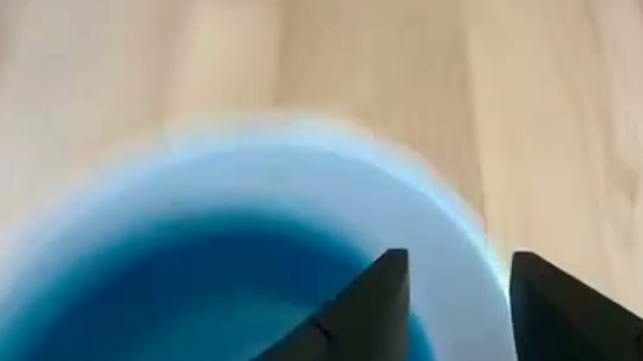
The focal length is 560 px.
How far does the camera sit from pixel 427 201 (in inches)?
5.89

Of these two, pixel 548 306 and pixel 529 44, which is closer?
pixel 548 306

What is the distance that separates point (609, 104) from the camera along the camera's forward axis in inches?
9.00

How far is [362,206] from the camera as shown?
15.5cm

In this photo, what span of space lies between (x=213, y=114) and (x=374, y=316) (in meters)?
0.189

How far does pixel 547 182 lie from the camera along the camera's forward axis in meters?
0.216

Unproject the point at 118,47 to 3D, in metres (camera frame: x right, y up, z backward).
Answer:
(-0.093, 0.062, -0.275)

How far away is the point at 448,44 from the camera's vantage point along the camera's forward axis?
254 mm

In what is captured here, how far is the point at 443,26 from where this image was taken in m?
0.259

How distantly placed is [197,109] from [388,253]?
170 mm

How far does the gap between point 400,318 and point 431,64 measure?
18.6cm

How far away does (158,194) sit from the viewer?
16.1cm

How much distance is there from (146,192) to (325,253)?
0.169 ft

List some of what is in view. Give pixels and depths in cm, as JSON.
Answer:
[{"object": "teal bowl", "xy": [159, 313], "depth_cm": 16.5}]

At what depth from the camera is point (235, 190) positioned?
0.161m

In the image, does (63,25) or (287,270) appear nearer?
(287,270)

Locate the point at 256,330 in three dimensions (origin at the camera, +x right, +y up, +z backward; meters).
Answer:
(-0.018, -0.044, -0.168)

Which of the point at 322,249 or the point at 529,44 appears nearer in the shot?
the point at 322,249
